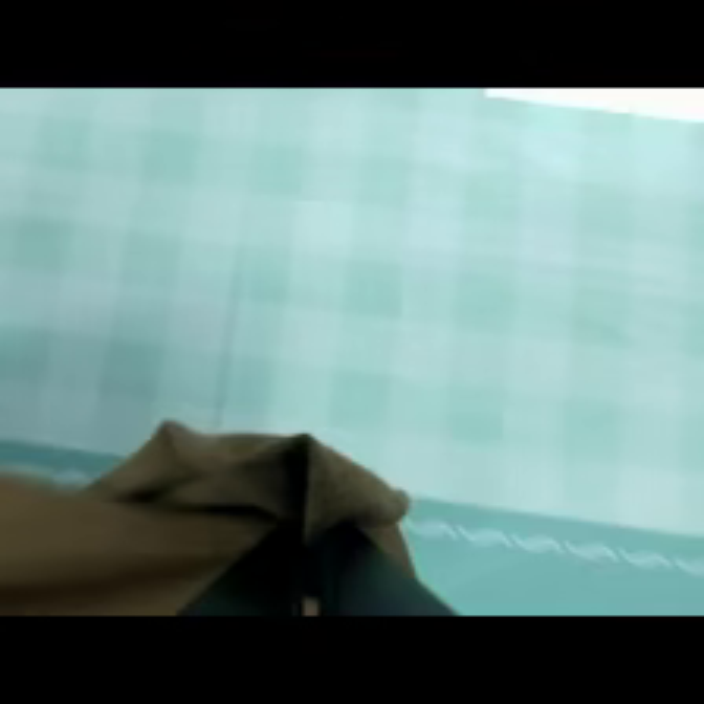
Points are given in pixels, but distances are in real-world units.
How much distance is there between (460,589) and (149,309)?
295mm

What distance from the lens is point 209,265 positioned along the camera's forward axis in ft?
1.744

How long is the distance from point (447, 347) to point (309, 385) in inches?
4.04

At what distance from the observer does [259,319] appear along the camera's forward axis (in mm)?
524

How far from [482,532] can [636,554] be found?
10.5 centimetres

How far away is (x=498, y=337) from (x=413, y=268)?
79 millimetres

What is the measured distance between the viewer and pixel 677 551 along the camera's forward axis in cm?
49.2

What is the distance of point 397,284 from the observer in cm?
52.5

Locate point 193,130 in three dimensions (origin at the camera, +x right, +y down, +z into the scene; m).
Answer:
(-0.086, -0.199, 0.550)

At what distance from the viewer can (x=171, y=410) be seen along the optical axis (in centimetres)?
51.4

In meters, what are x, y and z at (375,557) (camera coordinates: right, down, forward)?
(0.015, 0.037, 0.159)

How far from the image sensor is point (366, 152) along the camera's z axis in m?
0.543

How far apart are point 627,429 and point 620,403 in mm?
18

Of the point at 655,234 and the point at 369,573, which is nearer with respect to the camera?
the point at 369,573

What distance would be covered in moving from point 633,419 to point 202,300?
317mm

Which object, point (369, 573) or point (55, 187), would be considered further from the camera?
point (55, 187)

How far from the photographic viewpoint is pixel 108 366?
520 millimetres

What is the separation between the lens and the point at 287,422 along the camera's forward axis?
0.510 metres

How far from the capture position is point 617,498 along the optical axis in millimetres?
495

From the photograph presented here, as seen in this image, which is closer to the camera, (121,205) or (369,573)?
(369,573)

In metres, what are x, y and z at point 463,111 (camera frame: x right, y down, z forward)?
(0.119, -0.212, 0.546)
